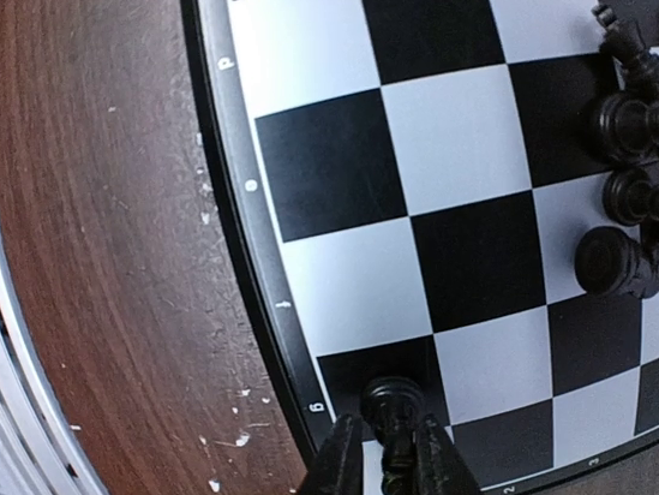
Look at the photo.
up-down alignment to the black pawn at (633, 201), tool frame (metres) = 0.054 up
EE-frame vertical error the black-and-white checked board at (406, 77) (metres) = 0.079 up
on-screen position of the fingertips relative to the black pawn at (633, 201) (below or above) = below
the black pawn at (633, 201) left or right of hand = right
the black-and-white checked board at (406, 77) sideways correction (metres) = 0.004 to the right
